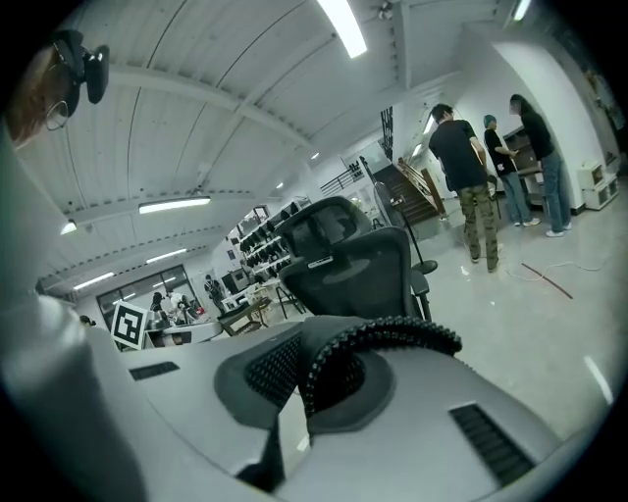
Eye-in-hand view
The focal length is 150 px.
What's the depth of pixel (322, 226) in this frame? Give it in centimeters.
approximately 45.6 cm

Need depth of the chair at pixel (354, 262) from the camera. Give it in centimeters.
approximately 48.2 cm

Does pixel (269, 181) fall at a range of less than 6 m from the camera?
yes

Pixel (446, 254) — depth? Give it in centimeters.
approximately 184.7 cm

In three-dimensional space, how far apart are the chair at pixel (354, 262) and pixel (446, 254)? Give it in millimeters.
approximately 2365 mm

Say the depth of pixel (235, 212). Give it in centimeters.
approximately 407.3 cm

